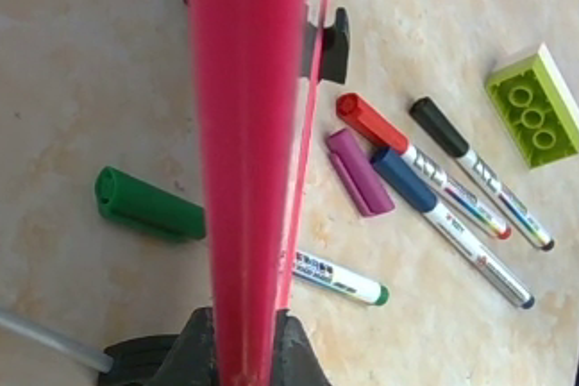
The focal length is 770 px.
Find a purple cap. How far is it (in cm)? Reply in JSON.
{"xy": [354, 168], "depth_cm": 33.2}
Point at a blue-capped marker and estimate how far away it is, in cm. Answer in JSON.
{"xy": [401, 177], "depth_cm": 35.4}
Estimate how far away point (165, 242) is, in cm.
25.2
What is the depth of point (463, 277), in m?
0.390
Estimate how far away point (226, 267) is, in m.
0.075
